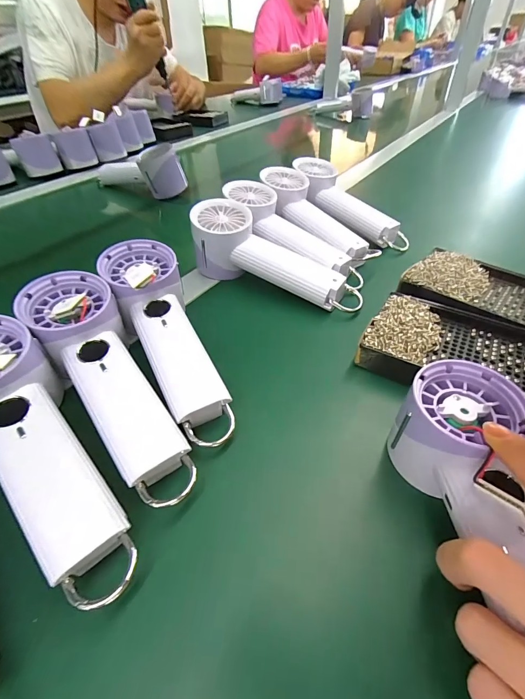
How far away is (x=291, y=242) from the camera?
0.371 m

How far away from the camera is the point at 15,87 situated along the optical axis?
5.642ft

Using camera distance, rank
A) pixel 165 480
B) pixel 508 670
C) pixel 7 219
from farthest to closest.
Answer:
pixel 7 219
pixel 165 480
pixel 508 670

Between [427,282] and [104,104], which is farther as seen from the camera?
[104,104]

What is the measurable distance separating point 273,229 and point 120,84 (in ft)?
3.070

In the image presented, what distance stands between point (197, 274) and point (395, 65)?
2.410 meters

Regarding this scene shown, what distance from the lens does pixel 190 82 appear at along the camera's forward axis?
1076 millimetres

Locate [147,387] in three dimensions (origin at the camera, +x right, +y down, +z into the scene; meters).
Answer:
(-0.079, 0.028, 0.236)

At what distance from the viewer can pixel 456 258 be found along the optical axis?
1.137 ft

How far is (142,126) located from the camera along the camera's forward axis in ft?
2.617

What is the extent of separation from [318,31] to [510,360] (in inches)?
88.25

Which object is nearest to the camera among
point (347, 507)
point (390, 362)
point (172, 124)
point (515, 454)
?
point (515, 454)

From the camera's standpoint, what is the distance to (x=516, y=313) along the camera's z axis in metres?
0.306

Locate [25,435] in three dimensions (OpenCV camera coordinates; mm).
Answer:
(-135, 50, 195)

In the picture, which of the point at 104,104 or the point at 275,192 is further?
the point at 104,104

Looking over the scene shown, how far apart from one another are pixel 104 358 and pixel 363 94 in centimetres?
119.2

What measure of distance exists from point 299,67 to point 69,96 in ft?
4.038

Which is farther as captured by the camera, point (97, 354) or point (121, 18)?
point (121, 18)

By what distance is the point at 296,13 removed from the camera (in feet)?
5.550

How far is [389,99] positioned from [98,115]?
7.454 feet

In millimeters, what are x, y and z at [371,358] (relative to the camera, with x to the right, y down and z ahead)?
(88, 8, 268)

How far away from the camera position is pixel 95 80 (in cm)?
97.3

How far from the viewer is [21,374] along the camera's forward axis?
215 mm
